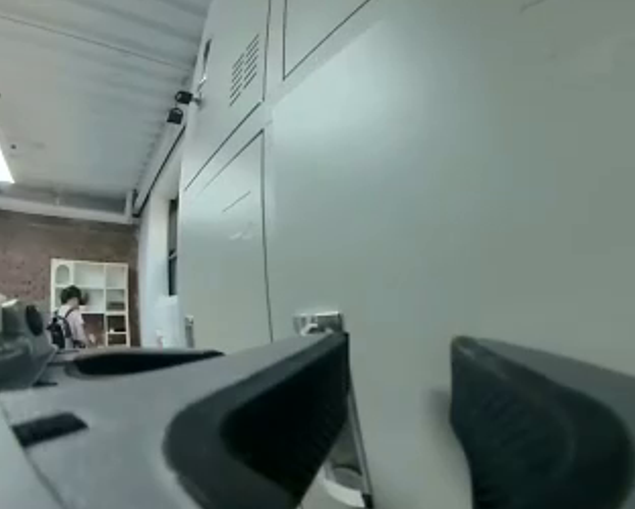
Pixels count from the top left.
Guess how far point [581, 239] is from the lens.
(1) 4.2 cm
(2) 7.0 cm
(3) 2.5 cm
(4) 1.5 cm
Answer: (2)
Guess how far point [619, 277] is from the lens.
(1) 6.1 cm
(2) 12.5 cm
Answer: (1)
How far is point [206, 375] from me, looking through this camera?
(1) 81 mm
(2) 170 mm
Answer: (1)
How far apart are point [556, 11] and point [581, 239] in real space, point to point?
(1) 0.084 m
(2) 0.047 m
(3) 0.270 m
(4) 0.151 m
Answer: (1)
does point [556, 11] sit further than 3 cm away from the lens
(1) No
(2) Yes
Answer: (2)
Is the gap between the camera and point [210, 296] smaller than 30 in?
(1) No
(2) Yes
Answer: (2)
